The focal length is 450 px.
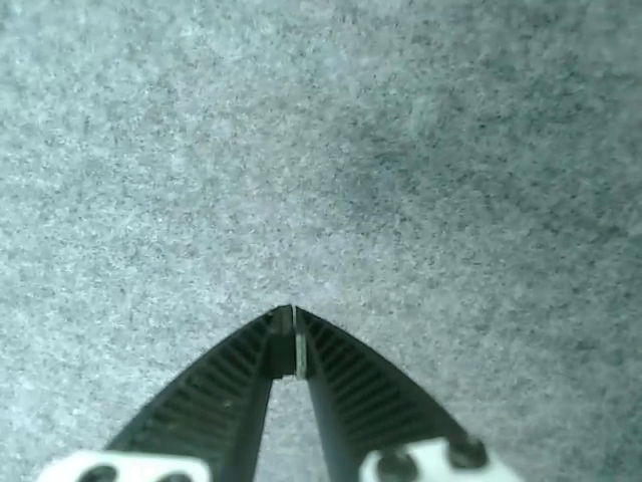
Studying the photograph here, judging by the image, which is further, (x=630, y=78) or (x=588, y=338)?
(x=588, y=338)

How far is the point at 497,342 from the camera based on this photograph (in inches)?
7.46

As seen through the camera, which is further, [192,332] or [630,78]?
[192,332]

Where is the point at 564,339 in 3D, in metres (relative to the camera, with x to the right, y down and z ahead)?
(0.102, 0.040, 0.188)

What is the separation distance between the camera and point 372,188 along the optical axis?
0.558 ft

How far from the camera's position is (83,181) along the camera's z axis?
0.17 metres

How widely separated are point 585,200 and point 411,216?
0.208 ft

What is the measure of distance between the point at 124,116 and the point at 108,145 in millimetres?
12

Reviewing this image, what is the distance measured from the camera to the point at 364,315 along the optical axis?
7.35 inches

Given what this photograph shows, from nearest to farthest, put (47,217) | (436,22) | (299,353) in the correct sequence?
(299,353)
(436,22)
(47,217)

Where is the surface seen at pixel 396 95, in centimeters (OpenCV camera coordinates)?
(2.7, -5.1, 16.0)

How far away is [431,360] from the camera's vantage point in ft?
0.63

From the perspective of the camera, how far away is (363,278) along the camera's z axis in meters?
0.18

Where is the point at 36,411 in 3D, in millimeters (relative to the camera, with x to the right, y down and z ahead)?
(-128, 76, 205)

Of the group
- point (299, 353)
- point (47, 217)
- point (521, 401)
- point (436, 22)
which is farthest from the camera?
point (521, 401)

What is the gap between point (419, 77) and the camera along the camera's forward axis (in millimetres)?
158

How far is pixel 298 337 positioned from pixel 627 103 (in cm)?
14.1

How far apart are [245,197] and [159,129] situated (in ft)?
0.13

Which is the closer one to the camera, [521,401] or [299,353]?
[299,353]

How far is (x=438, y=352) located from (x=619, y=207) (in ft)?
0.29

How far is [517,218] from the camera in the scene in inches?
6.75

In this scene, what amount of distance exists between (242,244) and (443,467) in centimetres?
12.2

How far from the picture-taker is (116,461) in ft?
0.24
